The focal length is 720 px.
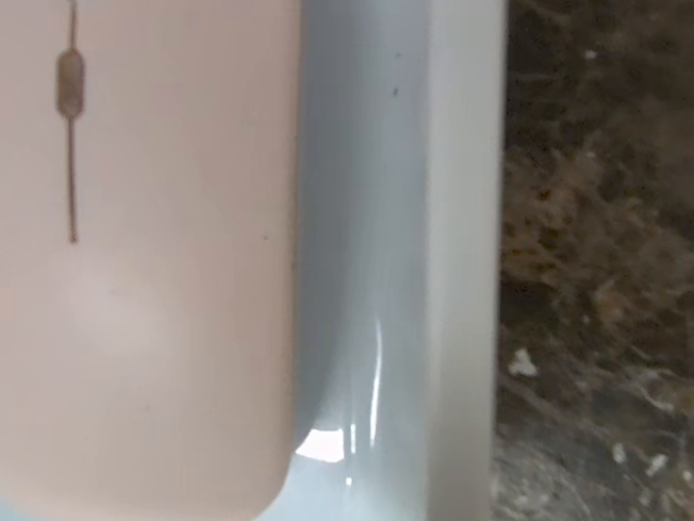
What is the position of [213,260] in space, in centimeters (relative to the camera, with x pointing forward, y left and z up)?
(10.2, 1.7, 0.0)

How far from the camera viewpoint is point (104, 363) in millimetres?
106

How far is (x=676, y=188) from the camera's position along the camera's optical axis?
0.118 m

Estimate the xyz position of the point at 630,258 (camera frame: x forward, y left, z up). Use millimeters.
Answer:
(122, -51, 0)

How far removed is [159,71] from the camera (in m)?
0.100

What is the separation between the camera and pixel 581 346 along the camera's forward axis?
0.126 metres

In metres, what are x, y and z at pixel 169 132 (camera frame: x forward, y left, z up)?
(0.100, 0.023, 0.016)

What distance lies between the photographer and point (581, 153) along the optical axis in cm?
12.0

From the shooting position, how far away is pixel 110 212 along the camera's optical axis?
0.339 ft

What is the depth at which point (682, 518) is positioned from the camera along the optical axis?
0.429ft

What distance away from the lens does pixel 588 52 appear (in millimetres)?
116

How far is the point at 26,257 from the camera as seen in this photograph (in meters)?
0.107
